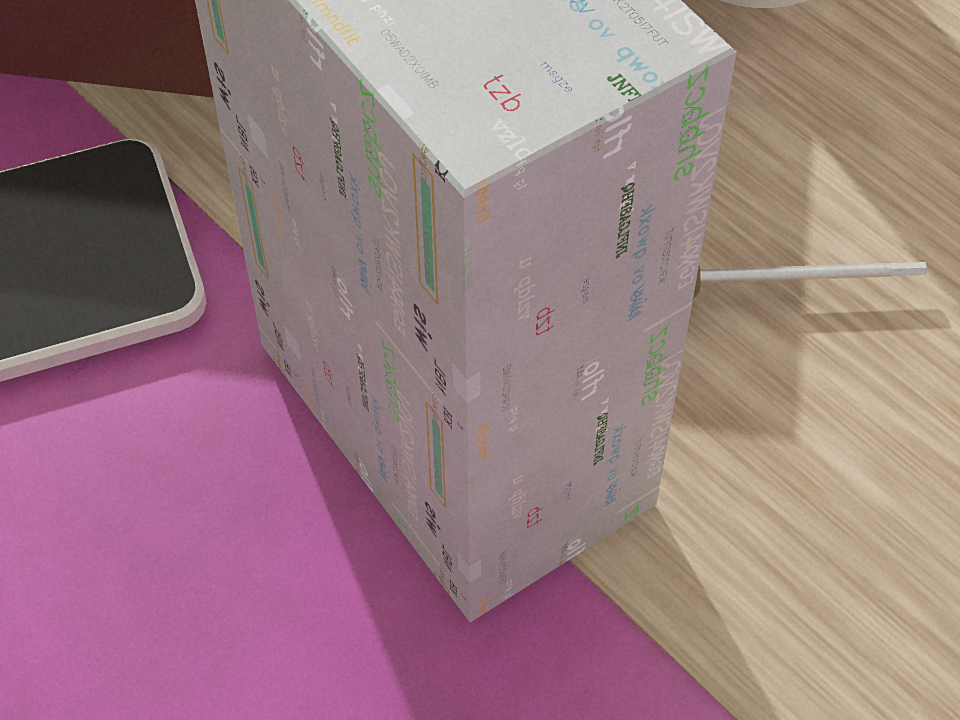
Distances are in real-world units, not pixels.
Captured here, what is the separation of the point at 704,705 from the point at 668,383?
0.263ft

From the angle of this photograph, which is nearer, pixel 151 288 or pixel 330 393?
pixel 330 393

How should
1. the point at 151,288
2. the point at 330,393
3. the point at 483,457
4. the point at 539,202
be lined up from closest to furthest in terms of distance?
the point at 539,202 < the point at 483,457 < the point at 330,393 < the point at 151,288

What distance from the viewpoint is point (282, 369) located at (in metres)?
0.444

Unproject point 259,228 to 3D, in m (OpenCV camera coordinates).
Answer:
(-0.052, -0.031, 0.392)

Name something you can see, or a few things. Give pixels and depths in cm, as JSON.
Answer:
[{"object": "box", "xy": [477, 251], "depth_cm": 28.6}]

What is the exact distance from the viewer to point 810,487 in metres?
0.427

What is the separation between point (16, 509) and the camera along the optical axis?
0.425 metres

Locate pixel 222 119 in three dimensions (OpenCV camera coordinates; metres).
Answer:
(-0.058, -0.054, 0.373)

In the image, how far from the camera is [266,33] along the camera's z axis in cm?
31.7

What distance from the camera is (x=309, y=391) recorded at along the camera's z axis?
1.410 ft

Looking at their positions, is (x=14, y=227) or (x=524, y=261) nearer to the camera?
(x=524, y=261)

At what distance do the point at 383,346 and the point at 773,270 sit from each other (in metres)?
0.144

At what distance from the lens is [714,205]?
0.479 meters

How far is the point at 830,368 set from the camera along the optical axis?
447 mm

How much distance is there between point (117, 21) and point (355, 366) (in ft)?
0.530

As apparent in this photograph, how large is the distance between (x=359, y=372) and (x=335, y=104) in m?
0.091

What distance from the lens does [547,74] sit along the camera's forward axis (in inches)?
11.24
